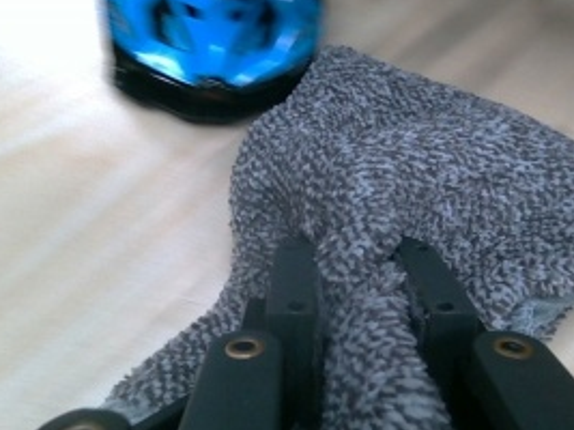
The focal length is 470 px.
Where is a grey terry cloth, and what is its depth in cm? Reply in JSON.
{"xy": [388, 158], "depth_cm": 10.1}
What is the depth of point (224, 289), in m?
0.11
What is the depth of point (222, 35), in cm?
13.8
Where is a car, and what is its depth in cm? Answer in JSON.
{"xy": [213, 46], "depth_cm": 13.8}
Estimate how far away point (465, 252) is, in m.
0.10
